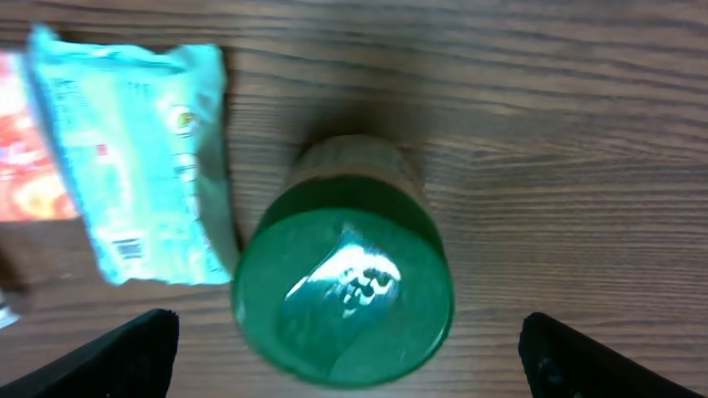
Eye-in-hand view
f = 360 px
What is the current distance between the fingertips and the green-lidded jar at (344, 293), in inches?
About 0.4 inches.
